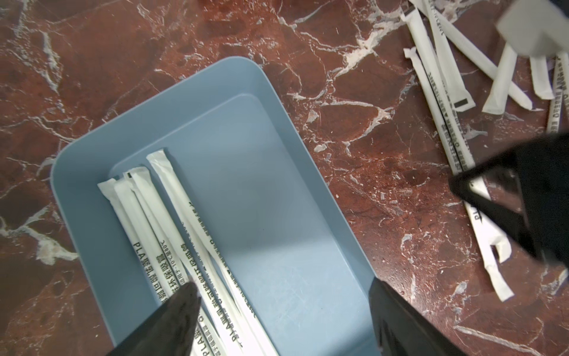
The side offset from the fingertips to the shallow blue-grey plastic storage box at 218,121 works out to six centimetres to the left.
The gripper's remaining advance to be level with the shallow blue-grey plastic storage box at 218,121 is fourteen centimetres.
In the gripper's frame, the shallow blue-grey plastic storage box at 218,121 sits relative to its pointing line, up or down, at four centimetres up.
